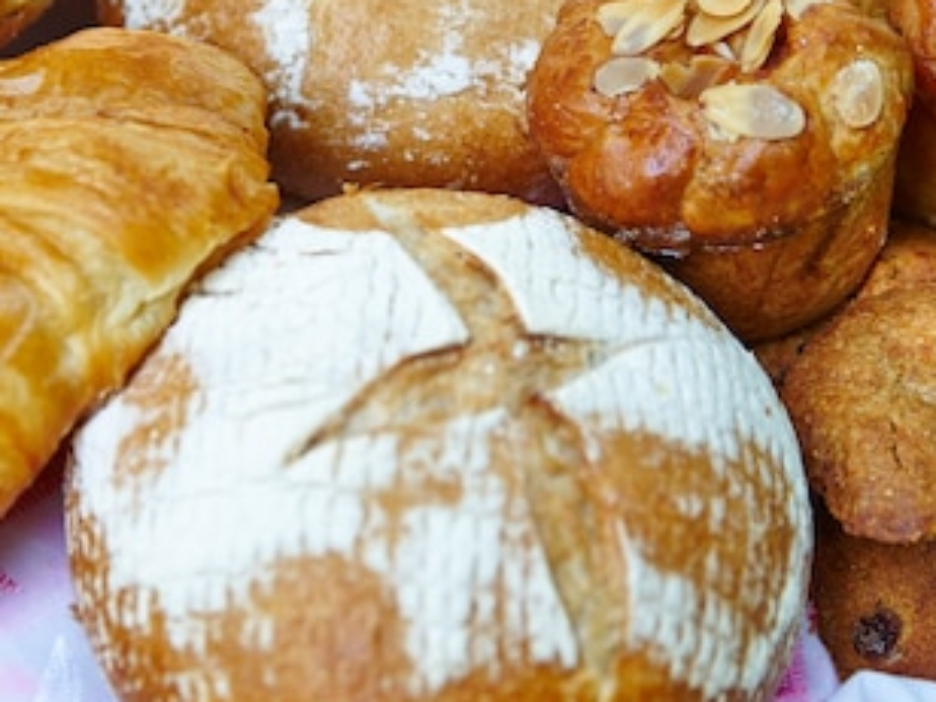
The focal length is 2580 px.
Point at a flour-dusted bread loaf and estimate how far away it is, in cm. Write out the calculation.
Position in the image: (445, 533)
Endpoints: (74, 496), (803, 575)
Size in pixels = √((803 − 74)² + (575 − 496)²) = 733 px
Actual size ≈ 15.7 cm
Distance = focal length × actual size / size in pixels = 2580 × 15.7 / 733 = 55.3 cm
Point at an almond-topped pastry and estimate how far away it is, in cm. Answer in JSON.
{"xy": [730, 120], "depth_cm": 60.2}
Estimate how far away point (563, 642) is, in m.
0.54
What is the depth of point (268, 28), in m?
0.68
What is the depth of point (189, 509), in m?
0.55
